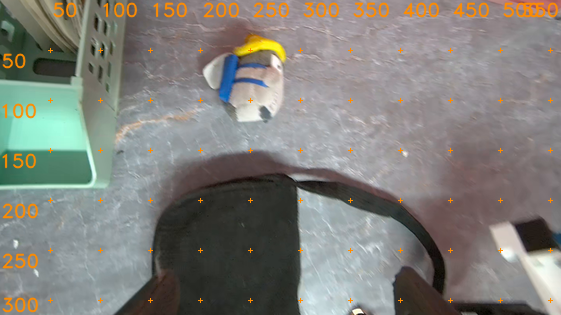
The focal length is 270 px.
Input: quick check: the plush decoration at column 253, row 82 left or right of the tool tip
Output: left
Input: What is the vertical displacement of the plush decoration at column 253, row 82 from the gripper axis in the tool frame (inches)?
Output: up: 0.4
